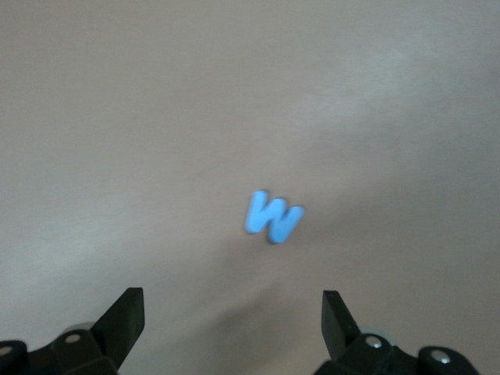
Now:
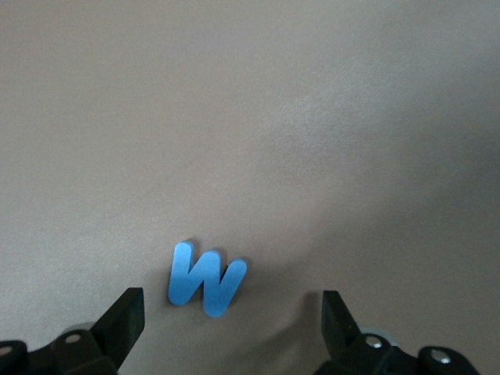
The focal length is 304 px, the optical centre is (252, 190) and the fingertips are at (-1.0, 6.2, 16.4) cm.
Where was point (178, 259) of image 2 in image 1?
[255, 201]
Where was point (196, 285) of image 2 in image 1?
[266, 220]
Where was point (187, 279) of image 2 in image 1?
[260, 215]
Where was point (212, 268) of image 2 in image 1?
[278, 209]
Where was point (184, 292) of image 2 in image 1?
[257, 224]
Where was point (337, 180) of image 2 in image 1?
[369, 158]
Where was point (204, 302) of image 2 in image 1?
[271, 232]
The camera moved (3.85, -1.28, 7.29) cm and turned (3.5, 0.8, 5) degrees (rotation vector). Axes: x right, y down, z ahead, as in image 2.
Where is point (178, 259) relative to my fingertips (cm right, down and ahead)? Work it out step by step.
Match in image 1: (255, 201)
Lens distortion: small
Corrected for the turn = (255, 201) rotated by (-3.5, -0.8, -5) degrees = (253, 220)
Parallax in x = 253 - 178 = 75 px
Pixels from centre = 253 - 252 = 1 px
Depth = (focal length * move right - pixels from centre * move ahead) / parallax = (304 * 3.85 - 1 * 7.29) / 75 = (1170.4 - 7.29) / 75 = 1163.11 / 75 = 15.5 cm
Right of the camera = (x - centre x) * depth / focal length = (178 - 252) * 15.5 / 304 = -3.8 cm
Down from the camera = (y - centre y) * depth / focal length = (259 - 190) * 15.5 / 304 = 3.5 cm
Offset = (right, down, depth) - fingertips = (-3.8, 3.5, 15.5) - (-1.0, 6.2, 16.4) = (-2.8, -2.7, -0.9) cm
Is that point where the fingertips would close? no
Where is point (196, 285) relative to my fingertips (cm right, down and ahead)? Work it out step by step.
Match in image 1: (266, 220)
Lens distortion: small
Corrected for the turn = (266, 220) rotated by (-3.5, -0.8, -5) degrees = (265, 238)
Parallax in x = 265 - 196 = 69 px
Pixels from centre = 265 - 252 = 13 px
Depth = (focal length * move right - pixels from centre * move ahead) / parallax = (304 * 3.85 - 13 * 7.29) / 69 = (1170.4 - 94.77) / 69 = 1075.63 / 69 = 15.6 cm
Right of the camera = (x - centre x) * depth / focal length = (196 - 252) * 15.6 / 304 = -2.9 cm
Down from the camera = (y - centre y) * depth / focal length = (285 - 190) * 15.6 / 304 = 4.9 cm
Offset = (right, down, depth) - fingertips = (-2.9, 4.9, 15.6) - (-1.0, 6.2, 16.4) = (-1.9, -1.3, -0.8) cm
Is that point where the fingertips would close? maybe
